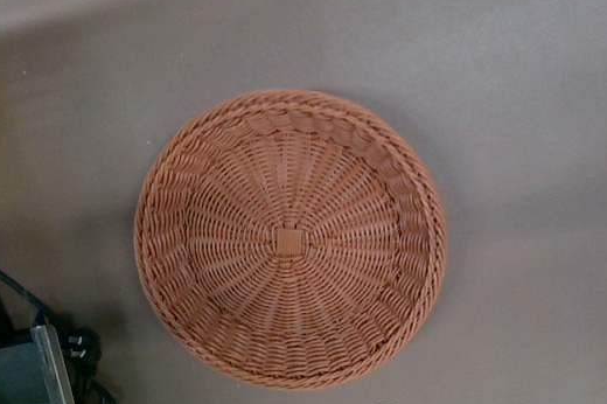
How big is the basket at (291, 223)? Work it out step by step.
Physical size ≈ 28.7 cm
Edges: (134, 239), (445, 239)
Size in the image = 445 − 134 = 311 px
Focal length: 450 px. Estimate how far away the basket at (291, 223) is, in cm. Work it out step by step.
Depth = focal length × physical size ÷ size in the image = 450 × 28.7 ÷ 311 = 41.5 cm
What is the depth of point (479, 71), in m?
0.421
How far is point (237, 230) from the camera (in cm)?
45.8
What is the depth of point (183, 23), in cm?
42.0
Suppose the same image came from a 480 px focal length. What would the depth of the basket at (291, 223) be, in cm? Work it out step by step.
Depth = focal length × physical size ÷ size in the image = 480 × 28.7 ÷ 311 = 44.3 cm
